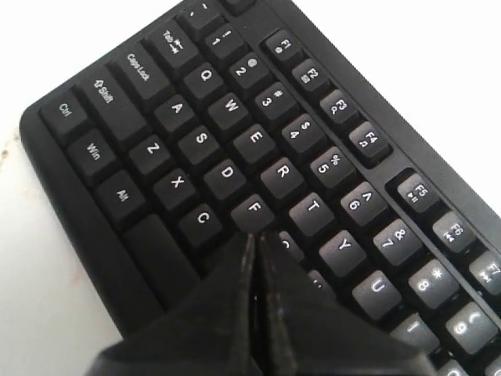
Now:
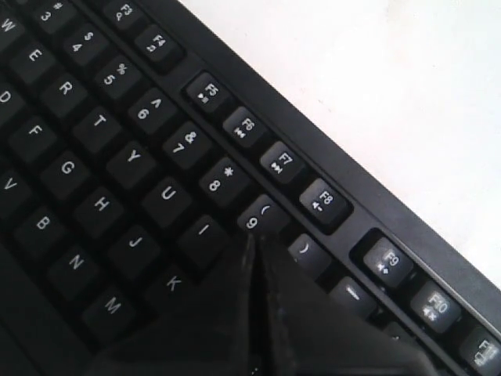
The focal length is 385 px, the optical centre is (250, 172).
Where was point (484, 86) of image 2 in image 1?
out of view
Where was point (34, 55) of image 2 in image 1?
[255, 137]
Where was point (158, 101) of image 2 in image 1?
[368, 195]
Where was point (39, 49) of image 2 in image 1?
[260, 132]
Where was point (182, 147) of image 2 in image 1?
[391, 243]
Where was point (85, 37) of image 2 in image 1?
[302, 126]
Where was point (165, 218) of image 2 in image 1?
[375, 310]
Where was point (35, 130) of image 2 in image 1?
[255, 207]
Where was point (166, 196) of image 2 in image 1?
[376, 288]
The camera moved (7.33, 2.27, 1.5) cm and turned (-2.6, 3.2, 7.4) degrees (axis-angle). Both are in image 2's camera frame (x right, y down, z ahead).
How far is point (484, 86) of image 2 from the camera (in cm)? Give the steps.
Same point in image 1: out of view, so can't triangulate
Estimated depth ≈ 16.7 cm
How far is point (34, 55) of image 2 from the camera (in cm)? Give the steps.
Same point in image 1: (255, 137)
Lens distortion: small
Without the rotation = (255, 137) rotated by (2.6, -3.2, -7.4) degrees = (228, 120)
Shift in x = 228 − 34 = 194 px
Pixels from centre = 228 − 250 = -22 px
Depth = (focal length × move right − pixels from centre × move ahead) ÷ shift = (385 × 7.33 − (-22) × 1.5) ÷ 194 = (2822.05 − (-33)) ÷ 194 = 2855.05 ÷ 194 = 14.7 cm
